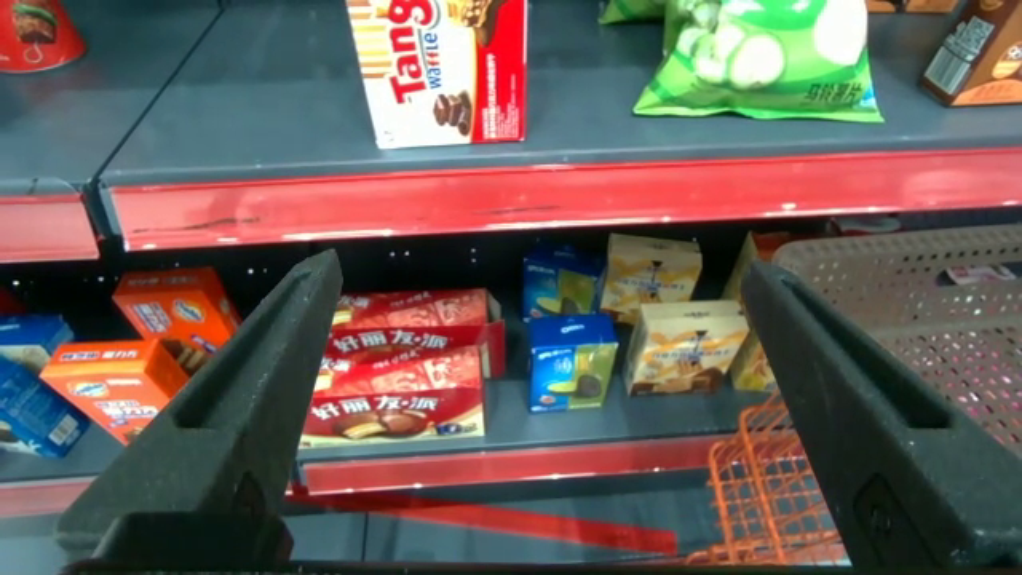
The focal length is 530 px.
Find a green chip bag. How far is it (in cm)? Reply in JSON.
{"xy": [768, 61], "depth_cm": 31.7}
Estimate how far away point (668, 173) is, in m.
0.313
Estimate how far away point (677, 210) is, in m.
0.320
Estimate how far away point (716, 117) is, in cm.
34.3
